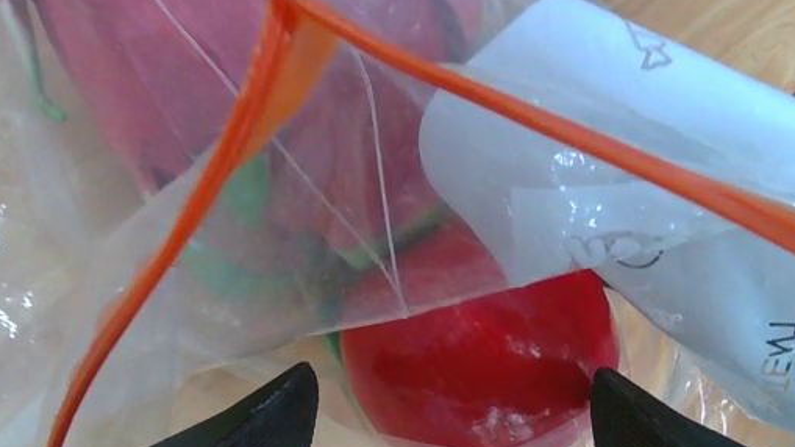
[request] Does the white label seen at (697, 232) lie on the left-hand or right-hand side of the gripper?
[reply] Aligning the TCP with the white label seen at (697, 232) requires a shift to the right.
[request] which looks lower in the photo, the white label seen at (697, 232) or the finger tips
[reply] In the photo, the finger tips appear lower than the white label seen at (697, 232).
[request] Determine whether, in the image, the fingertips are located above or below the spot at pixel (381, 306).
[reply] In the image, the fingertips are below the spot at pixel (381, 306).
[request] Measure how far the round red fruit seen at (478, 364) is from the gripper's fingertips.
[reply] The gap between the jaw tips and the round red fruit seen at (478, 364) is about 0.3 inches.
